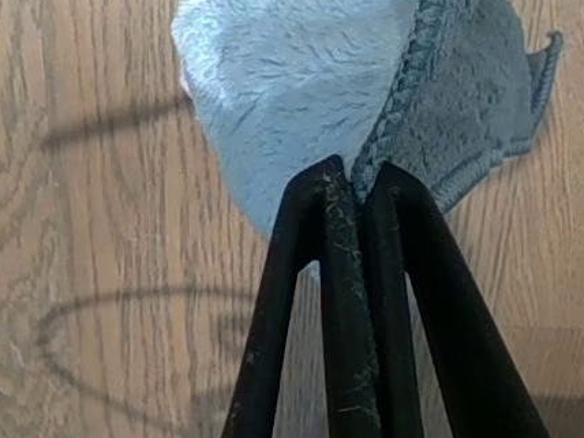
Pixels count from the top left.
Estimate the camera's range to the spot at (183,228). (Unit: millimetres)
504mm
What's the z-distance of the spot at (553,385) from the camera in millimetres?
541mm
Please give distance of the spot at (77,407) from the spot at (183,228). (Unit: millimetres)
141mm
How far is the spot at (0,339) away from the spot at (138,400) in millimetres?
91mm
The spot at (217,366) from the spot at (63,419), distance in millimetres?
106mm
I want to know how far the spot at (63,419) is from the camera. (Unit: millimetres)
555mm
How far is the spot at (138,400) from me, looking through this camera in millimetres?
548mm
